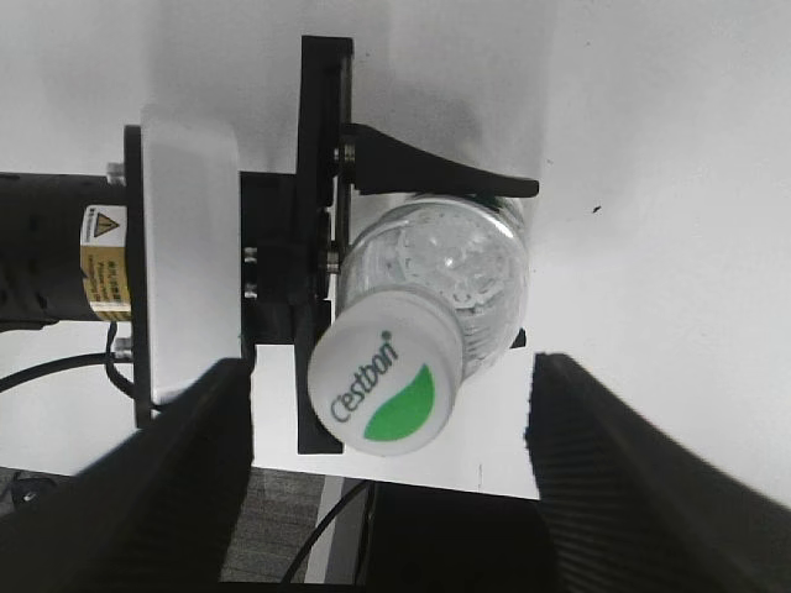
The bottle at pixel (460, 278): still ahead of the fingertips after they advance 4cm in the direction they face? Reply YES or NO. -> YES
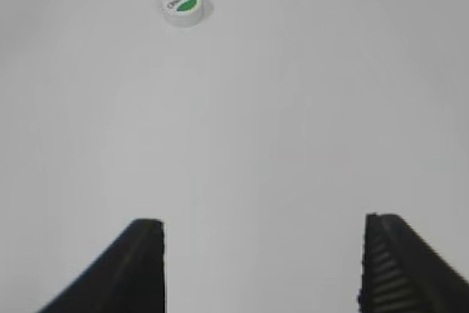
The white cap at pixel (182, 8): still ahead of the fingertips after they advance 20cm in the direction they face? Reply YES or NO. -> YES
